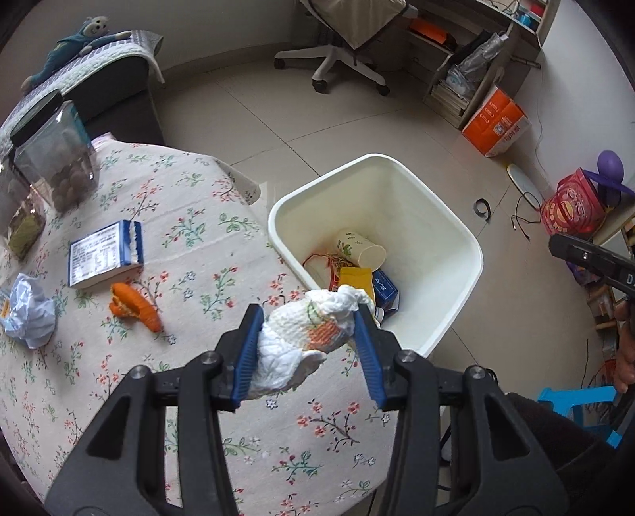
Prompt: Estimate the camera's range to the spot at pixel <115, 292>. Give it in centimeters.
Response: 17.8

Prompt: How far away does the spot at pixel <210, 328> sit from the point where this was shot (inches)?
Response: 7.7

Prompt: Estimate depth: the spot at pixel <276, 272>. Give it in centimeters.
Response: 22.8

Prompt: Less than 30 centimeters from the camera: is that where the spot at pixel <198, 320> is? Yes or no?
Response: Yes

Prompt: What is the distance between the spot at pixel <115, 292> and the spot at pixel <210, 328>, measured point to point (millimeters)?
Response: 104

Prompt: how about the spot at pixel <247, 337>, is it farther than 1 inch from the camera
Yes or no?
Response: Yes

